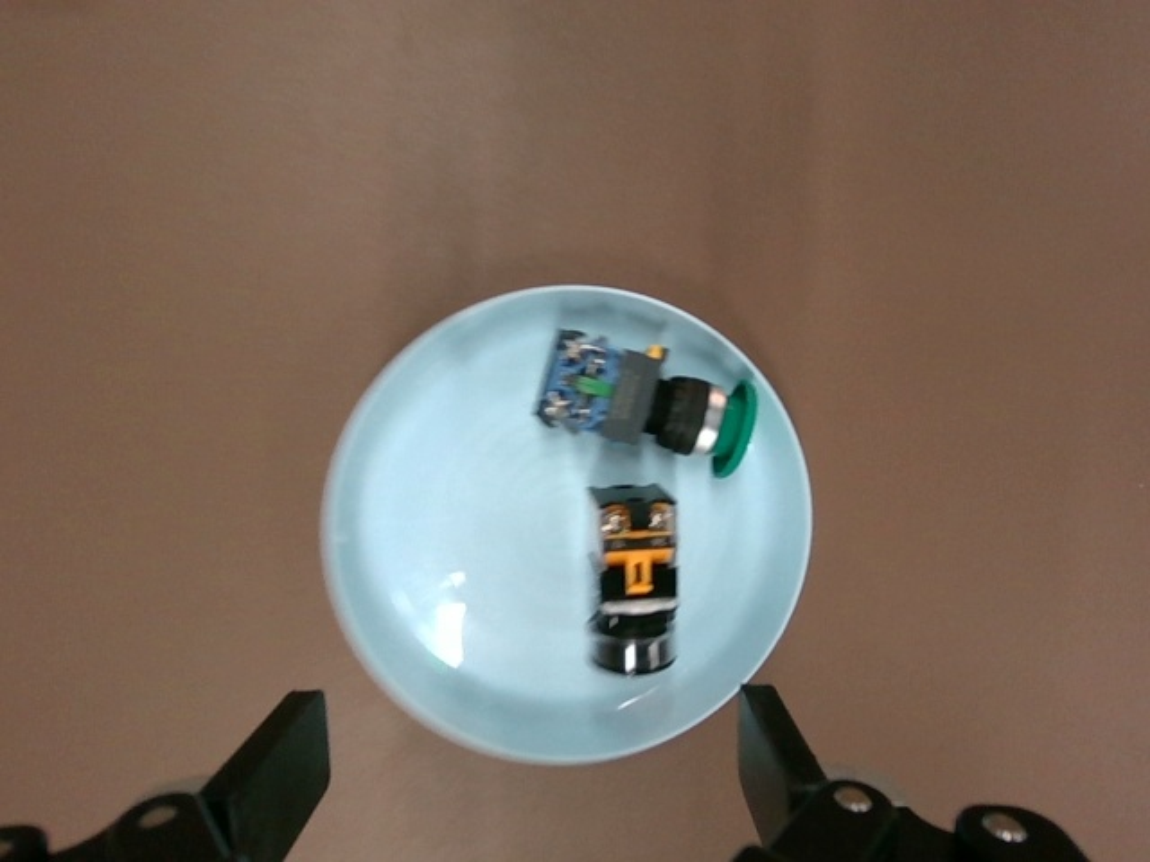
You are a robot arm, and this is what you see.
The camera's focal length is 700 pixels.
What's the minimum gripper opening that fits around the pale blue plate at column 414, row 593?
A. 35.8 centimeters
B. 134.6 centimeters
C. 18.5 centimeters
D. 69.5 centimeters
C
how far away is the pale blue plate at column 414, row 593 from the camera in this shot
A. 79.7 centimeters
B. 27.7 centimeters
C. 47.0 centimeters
B
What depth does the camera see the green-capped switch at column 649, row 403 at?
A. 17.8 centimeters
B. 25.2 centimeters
B
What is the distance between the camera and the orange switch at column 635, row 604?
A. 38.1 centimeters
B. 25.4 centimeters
B
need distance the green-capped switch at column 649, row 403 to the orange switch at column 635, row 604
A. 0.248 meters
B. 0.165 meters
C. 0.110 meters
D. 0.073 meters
D
